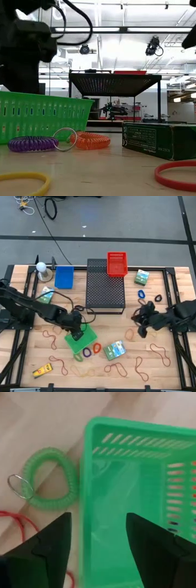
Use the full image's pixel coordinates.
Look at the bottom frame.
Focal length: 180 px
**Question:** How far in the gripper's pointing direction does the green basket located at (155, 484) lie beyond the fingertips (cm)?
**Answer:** 7.4

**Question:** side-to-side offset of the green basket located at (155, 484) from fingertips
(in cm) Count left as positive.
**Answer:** -6.1

